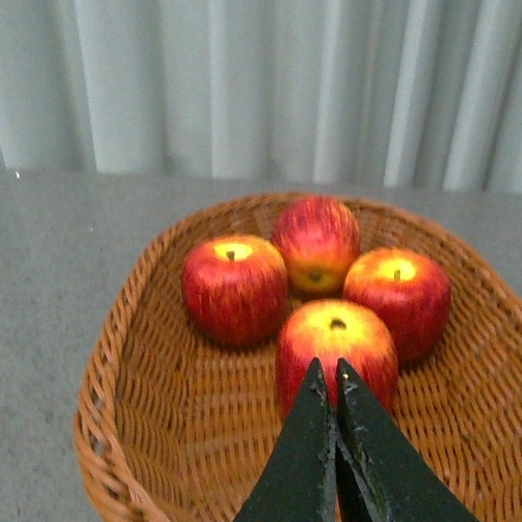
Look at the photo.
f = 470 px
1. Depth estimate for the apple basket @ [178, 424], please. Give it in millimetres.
The apple basket @ [178, 424] sits about 260mm away.
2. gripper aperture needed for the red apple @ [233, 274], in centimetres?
Just about 6.8cm.
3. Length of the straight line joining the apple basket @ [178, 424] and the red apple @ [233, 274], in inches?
It comes to 3.6in.
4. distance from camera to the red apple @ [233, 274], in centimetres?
The camera is 28.9cm from the red apple @ [233, 274].
